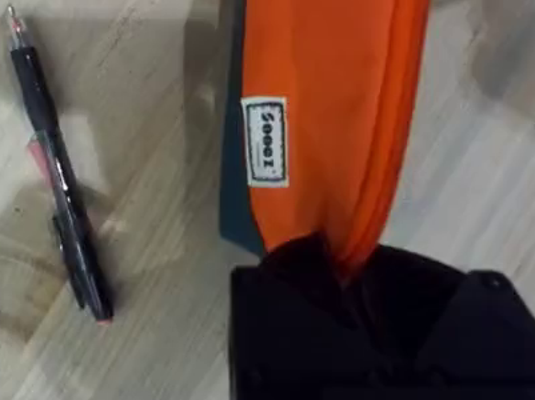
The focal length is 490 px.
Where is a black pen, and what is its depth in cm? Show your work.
Position in the image: (72, 227)
Opposite edges: (8, 6), (100, 323)
Size in the image = √((100 − 8)² + (323 − 6)²) = 330 px
Real size ≈ 14.8 cm
Depth = focal length × real size ÷ size in the image = 490 × 14.8 ÷ 330 = 22.0 cm
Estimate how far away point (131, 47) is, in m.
0.23
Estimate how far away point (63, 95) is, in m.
0.22
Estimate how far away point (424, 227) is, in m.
0.30
